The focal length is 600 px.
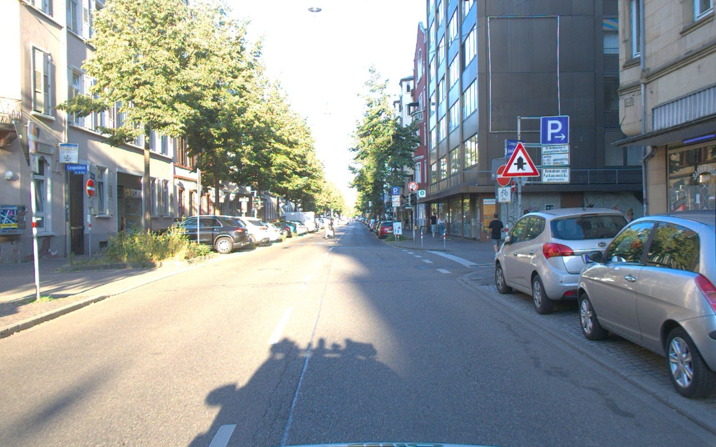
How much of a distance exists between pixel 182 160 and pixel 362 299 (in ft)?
115

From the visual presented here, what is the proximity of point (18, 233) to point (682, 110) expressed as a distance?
2183 centimetres

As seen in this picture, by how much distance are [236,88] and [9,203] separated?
13.5 metres

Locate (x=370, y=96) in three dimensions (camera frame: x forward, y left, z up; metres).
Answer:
(46.72, -0.55, 9.15)

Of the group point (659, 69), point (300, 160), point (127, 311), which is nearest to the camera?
point (127, 311)

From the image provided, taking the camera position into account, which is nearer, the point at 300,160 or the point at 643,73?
the point at 643,73

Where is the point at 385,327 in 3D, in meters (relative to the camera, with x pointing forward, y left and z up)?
(8.51, -0.30, -1.45)

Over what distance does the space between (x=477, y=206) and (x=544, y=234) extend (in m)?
26.9

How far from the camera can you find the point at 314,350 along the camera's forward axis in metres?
6.91

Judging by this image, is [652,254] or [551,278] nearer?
[652,254]

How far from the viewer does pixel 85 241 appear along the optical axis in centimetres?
2837

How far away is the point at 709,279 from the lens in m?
5.04

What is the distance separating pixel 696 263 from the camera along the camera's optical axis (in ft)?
16.9

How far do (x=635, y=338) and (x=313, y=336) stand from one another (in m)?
3.84

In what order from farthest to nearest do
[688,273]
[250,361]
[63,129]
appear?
[63,129] > [250,361] > [688,273]

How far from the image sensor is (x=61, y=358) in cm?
678

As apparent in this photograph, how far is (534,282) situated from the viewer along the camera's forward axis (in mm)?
10136

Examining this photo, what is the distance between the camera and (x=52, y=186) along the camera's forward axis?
24.9 m

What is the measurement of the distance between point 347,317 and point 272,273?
8040mm

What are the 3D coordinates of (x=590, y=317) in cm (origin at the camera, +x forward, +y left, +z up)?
(777, -292, -121)

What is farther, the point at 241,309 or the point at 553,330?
the point at 241,309

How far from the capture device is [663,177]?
14105mm

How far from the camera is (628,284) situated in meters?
6.27
